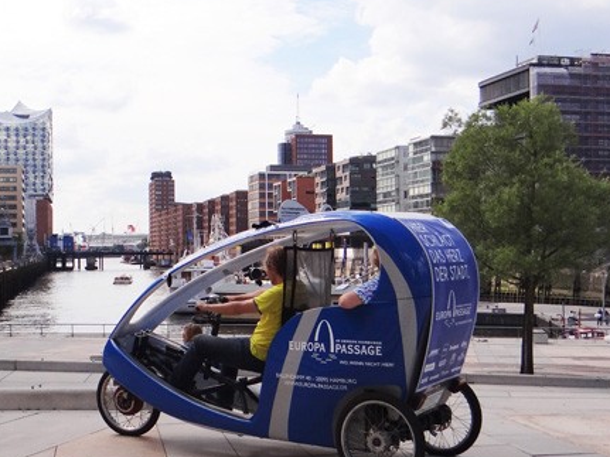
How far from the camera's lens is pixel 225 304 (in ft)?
24.9

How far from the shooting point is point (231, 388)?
761 centimetres

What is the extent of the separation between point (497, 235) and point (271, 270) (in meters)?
20.8

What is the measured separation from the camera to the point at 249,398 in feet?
24.9

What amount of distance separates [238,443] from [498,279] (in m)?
21.0

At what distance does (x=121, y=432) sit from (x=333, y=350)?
104 inches

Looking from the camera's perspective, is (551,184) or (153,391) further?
(551,184)

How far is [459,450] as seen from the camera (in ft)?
25.5

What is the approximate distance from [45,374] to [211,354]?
10.4 meters

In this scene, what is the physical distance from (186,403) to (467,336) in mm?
2339

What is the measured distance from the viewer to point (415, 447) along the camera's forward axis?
6.63 metres

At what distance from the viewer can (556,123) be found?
27.3 meters

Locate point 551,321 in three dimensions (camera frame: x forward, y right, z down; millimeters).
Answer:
(51444, 13419, 5081)

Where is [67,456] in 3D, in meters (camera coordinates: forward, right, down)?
(7.70, -1.97, 1.89)

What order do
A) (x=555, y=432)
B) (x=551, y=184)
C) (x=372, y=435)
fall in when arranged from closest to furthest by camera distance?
1. (x=372, y=435)
2. (x=555, y=432)
3. (x=551, y=184)

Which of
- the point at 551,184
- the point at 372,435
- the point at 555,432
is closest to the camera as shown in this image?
the point at 372,435

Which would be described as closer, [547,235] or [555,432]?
[555,432]

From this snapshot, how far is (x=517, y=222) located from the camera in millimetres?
26808

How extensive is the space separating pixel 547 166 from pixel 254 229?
20.7m

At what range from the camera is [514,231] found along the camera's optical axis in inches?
1061

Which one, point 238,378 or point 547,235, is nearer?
point 238,378

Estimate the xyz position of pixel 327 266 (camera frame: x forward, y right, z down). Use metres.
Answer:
(7.22, 0.17, 0.29)

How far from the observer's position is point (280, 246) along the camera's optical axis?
23.8 feet
